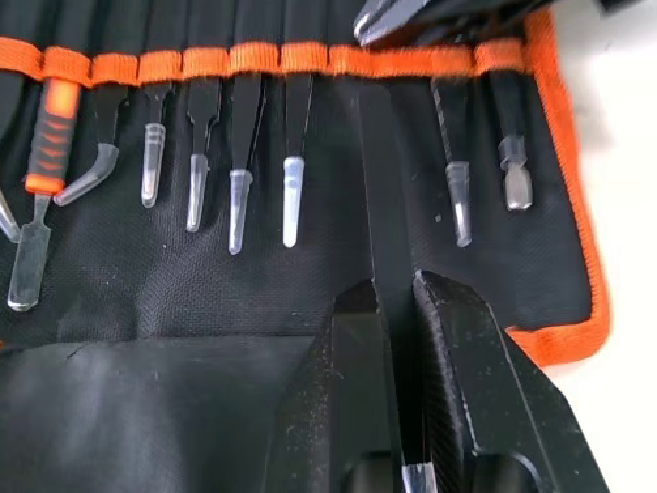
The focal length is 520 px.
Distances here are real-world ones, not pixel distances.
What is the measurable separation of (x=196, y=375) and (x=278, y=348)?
0.069ft

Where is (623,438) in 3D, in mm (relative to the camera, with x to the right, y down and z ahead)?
(72, 47, 121)

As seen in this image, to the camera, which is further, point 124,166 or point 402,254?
point 124,166

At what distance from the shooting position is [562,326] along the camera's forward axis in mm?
133

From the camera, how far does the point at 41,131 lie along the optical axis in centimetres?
15.5

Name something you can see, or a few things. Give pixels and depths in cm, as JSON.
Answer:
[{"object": "orange strip", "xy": [256, 60], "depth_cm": 16.0}]

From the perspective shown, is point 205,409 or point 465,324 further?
point 205,409

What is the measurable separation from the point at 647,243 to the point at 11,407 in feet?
0.555

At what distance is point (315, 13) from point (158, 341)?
11.4 cm

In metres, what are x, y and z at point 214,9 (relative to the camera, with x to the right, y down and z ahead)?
(-0.038, -0.079, 0.171)

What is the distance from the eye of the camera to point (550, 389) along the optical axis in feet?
0.211

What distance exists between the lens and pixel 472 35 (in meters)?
0.160

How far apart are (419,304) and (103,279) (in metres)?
0.097

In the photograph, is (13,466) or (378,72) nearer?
(13,466)

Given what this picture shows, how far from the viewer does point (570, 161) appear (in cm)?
14.9

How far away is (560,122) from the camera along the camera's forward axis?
15.4cm

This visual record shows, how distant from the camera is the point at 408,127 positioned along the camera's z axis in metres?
0.157

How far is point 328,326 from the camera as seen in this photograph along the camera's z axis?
0.078 meters
